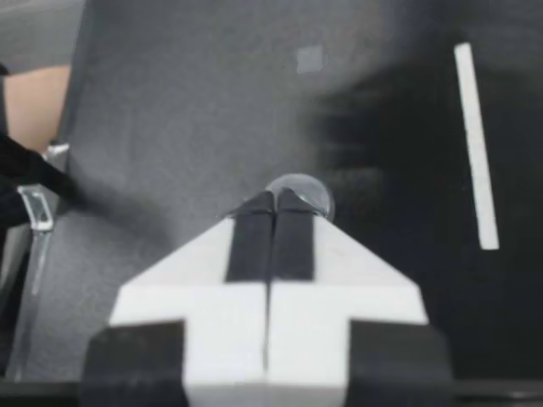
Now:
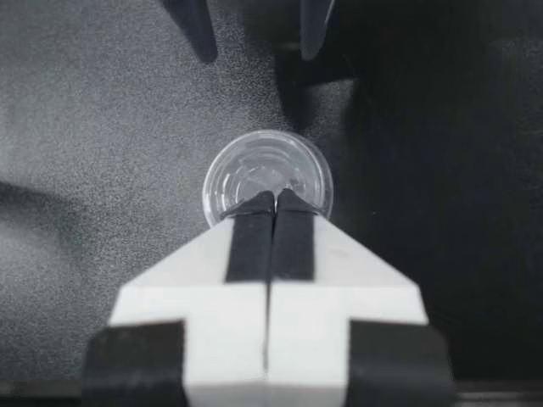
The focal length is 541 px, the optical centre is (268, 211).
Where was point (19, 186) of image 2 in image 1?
[132, 195]
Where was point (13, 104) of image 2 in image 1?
[133, 144]
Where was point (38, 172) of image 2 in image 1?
[146, 187]
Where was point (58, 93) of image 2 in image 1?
[165, 141]
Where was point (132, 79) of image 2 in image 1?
[215, 138]
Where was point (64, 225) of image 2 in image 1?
[159, 221]
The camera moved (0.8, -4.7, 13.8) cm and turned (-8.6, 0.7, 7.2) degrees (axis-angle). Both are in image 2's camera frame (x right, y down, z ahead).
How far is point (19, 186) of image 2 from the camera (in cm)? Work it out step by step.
Match in image 1: (132, 195)
Lens distortion: small
With the camera's turn undone = (132, 195) rotated by (8.6, -0.7, -7.2) degrees = (117, 131)
Parallax in x = 117 - 19 = 98 px
Pixels from centre = 117 - 268 = -151 px
Depth = (focal length * move right - pixels from centre * move ahead) / parallax = (541 * 0.8 - (-151) * 13.8) / 98 = (432.8 - (-2083.8)) / 98 = 2516.6 / 98 = 25.7 cm
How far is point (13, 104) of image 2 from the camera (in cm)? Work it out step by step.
Match in image 1: (133, 144)
Lens distortion: small
With the camera's turn undone = (133, 144) rotated by (8.6, -0.7, -7.2) degrees = (109, 78)
Parallax in x = 109 - 13 = 96 px
Pixels from centre = 109 - 268 = -159 px
Depth = (focal length * move right - pixels from centre * move ahead) / parallax = (541 * 0.8 - (-159) * 13.8) / 96 = (432.8 - (-2194.2)) / 96 = 2627 / 96 = 27.4 cm
